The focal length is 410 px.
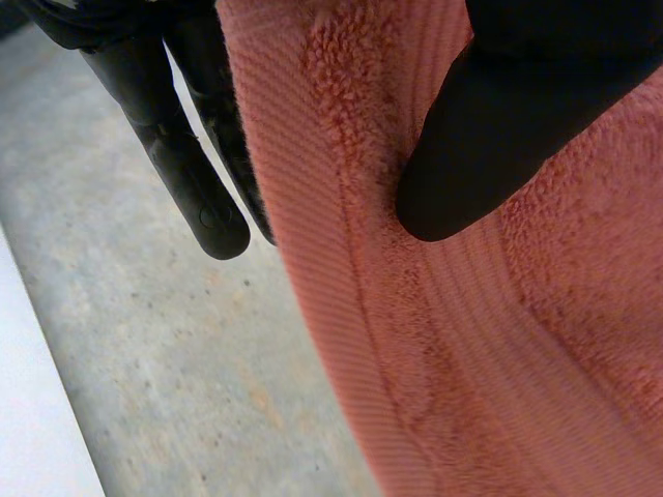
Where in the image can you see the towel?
(497, 362)

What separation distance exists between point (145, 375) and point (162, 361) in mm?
29

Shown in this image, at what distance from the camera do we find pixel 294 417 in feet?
1.675

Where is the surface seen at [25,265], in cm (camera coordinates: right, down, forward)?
(-53.5, 2.4, 70.2)

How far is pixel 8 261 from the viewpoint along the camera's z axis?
27.11 inches

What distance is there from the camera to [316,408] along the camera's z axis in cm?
51.1

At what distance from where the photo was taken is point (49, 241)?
0.718 m

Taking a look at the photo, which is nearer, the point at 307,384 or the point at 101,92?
the point at 307,384

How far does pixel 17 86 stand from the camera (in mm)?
951

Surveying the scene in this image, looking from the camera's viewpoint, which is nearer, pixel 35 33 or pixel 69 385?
pixel 69 385

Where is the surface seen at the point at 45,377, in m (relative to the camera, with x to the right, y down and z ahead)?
(-0.402, 0.176, 0.563)

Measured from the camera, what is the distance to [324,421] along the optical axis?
0.502m

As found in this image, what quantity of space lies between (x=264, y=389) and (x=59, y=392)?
296mm

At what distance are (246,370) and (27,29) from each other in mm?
1131

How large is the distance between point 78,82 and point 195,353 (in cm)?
74.0

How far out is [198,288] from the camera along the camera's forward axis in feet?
2.036

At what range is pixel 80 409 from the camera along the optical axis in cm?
56.7

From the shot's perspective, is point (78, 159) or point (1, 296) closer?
point (1, 296)
